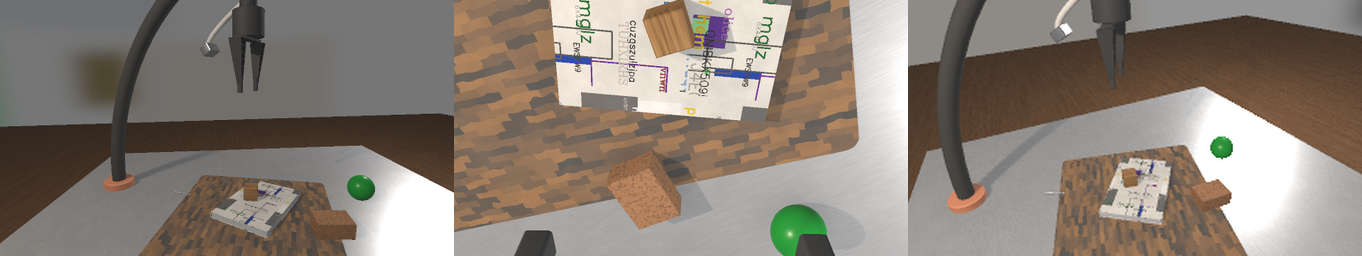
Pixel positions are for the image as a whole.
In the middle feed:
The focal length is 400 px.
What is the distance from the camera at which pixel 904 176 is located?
0.484m

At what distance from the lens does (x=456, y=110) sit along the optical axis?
0.451 meters

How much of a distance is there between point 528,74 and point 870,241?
478 millimetres

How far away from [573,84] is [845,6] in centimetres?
27.5

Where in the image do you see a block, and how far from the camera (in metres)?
[669,29], 0.343 metres

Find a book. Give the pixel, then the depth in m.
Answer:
(679, 82), 0.409 m

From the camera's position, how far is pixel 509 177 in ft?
1.642

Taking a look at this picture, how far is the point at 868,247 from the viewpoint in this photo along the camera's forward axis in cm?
55.0

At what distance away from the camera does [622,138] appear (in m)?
0.465

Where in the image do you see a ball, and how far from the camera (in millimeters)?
(794, 227), 464 millimeters

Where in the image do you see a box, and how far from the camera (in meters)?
(645, 190), 0.460 meters

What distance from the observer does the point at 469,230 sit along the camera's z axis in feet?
1.814

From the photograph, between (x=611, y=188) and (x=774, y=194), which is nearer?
(x=611, y=188)

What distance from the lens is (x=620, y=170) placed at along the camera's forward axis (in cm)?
47.1

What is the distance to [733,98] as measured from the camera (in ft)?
1.366

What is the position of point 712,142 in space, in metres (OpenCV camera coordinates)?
(0.037, 0.017, 0.465)

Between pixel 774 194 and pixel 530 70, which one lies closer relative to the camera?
pixel 530 70

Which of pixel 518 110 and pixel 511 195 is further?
pixel 511 195

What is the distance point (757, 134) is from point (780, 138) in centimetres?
2.6

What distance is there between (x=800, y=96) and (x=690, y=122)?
0.121 meters

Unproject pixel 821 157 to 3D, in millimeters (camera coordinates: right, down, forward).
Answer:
(164, 34, 473)
